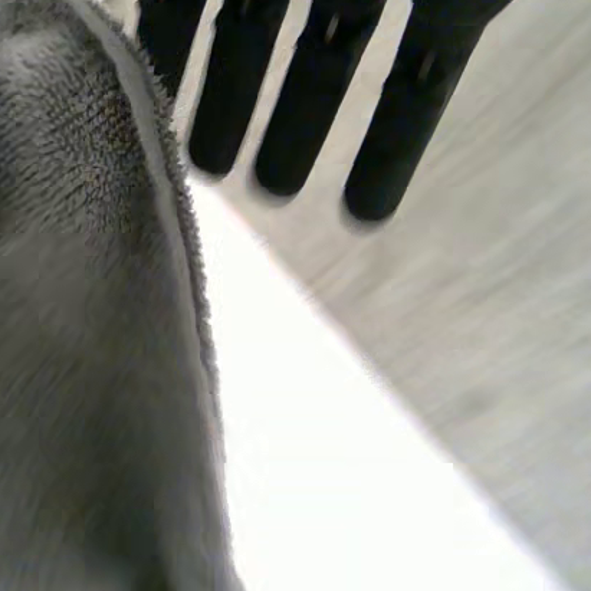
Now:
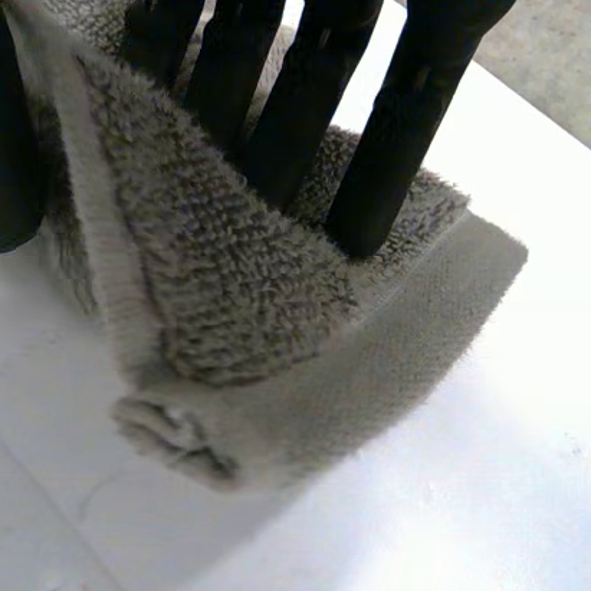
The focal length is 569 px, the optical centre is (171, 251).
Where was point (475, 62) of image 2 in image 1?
[452, 463]
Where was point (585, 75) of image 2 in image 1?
[539, 503]
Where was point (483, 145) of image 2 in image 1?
[458, 577]
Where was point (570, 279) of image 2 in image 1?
out of view
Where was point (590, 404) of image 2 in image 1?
out of view
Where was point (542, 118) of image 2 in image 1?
[505, 530]
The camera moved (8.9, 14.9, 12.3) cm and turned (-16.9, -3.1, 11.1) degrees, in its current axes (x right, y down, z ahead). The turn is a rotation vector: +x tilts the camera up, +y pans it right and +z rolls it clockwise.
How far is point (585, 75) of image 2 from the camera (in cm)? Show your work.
Same point in image 1: (539, 503)
Lens distortion: too large to triangulate
Depth by eye ≈ 46.2 cm
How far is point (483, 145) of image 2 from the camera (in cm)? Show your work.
Same point in image 1: (458, 577)
Lens distortion: small
Corrected for the turn = (458, 577) rotated by (16.9, 3.1, -11.1) degrees = (505, 331)
Parallax in y = 331 - 145 = 186 px
Pixels from centre = 331 - 251 = 80 px
Depth = (focal length * move down - pixels from centre * move ahead) / parallax = (569 * 14.9 - 80 * 12.3) / 186 = (8478.1 - 984) / 186 = 7494.1 / 186 = 40.3 cm
